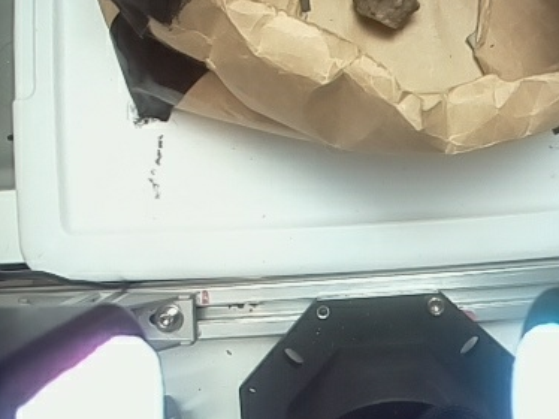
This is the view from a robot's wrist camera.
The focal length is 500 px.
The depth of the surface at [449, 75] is twenty-five centimetres.
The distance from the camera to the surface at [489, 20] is twenty-five centimetres.
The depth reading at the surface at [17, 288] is thirty-one centimetres.
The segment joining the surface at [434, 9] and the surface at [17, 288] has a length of twenty-nine centimetres.
